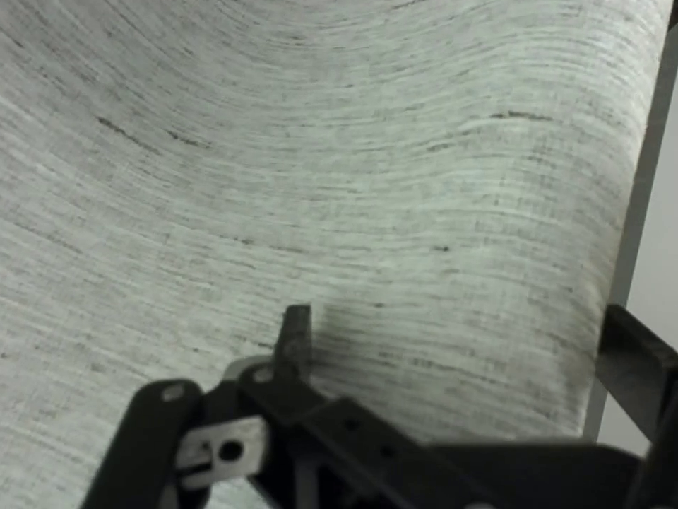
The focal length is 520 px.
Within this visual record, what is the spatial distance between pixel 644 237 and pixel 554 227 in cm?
140.0

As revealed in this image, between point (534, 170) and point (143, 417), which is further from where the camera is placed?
point (534, 170)

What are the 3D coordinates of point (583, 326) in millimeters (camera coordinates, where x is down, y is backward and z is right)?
(20, -139, 66)

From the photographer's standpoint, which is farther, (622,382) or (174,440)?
(622,382)

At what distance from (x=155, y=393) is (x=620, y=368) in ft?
0.39

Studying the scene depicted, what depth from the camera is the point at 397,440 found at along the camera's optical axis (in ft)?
0.29

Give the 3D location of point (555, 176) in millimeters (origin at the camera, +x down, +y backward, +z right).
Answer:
(-22, -147, 62)

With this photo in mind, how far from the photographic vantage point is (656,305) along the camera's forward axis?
127.2cm

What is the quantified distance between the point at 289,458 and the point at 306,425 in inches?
0.48

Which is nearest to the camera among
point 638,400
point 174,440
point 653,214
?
point 174,440

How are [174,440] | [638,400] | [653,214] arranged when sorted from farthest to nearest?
[653,214], [638,400], [174,440]

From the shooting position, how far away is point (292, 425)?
0.313ft

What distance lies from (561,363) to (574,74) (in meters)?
0.09

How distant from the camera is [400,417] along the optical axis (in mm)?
144

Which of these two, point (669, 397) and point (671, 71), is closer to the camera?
point (669, 397)

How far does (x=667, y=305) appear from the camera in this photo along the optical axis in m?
1.27

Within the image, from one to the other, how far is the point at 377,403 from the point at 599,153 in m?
0.10

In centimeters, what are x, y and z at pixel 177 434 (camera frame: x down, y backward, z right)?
(3.3, -9.6, -3.0)

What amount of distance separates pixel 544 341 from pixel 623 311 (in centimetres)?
2.8

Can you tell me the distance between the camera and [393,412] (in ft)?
0.48

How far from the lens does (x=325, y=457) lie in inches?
3.48

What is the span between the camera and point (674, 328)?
1.25 meters

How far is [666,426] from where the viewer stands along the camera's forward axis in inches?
3.54
